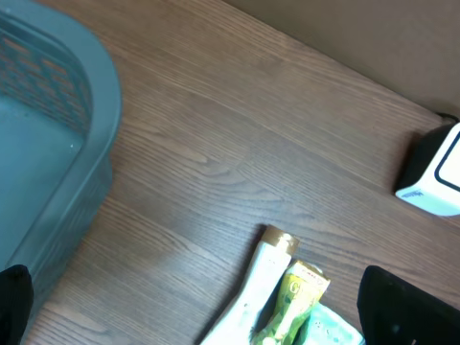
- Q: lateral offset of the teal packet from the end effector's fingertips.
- 18.8 centimeters to the right, approximately.
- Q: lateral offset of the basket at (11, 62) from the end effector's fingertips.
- 17.0 centimeters to the left, approximately.
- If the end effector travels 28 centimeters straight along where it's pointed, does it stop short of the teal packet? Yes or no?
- no
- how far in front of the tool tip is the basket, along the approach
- Approx. 23.8 centimeters.
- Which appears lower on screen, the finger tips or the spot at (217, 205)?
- In the frame, the finger tips appear lower than the spot at (217, 205).
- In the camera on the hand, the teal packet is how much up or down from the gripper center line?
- Target offset 30.8 centimeters down.
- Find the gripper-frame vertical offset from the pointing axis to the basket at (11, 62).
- The gripper should go 3.8 centimeters up.
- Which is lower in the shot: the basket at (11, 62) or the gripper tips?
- The gripper tips are lower in the shot.
